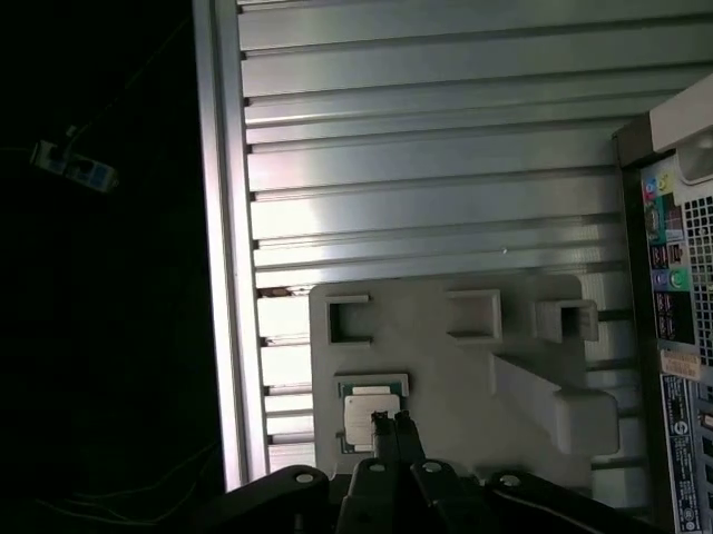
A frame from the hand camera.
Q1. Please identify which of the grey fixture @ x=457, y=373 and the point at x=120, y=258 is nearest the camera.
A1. grey fixture @ x=457, y=373

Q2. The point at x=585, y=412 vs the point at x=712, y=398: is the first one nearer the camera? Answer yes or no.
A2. Yes

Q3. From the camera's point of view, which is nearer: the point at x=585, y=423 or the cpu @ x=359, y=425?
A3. point at x=585, y=423

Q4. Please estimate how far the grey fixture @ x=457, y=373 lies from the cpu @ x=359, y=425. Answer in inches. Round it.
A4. 3

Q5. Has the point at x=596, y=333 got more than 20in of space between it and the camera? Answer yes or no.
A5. No

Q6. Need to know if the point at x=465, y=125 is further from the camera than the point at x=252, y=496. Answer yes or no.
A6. Yes

